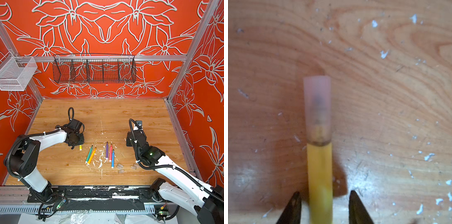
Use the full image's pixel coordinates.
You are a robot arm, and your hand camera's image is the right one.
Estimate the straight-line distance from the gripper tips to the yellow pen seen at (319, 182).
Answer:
Around 0.017 m
